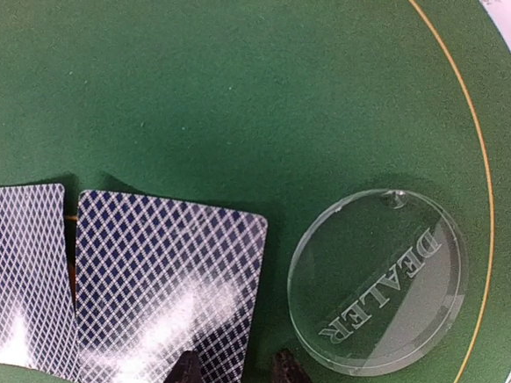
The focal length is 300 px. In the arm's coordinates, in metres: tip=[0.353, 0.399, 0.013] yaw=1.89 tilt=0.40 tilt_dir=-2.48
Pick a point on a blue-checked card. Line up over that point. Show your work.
Blue-checked card: at (169, 268)
Going straight down, the gripper lands at: (235, 362)
Offset right in the image ≈ -0.019 m
Offset up in the image ≈ 0.036 m
Image right, in the arm's axes = (cos(yaw), sin(yaw)) = (cos(1.89), sin(1.89)) = (-0.314, 0.949)
Image up, in the arm's axes = (-sin(yaw), cos(yaw)) = (-0.949, -0.314)
Move = offset right * image right + offset up * image up = -0.019 * (-0.314, 0.949) + 0.036 * (-0.949, -0.314) = (-0.028, -0.029) m
Target = tip + move = (0.353, 0.399) + (-0.028, -0.029) = (0.325, 0.370) m
Distance to move = sqrt((-0.028)^2 + (-0.029)^2) = 0.040 m
Lined up before moving (within 0.02 m)? 0.040 >= 0.02, so no
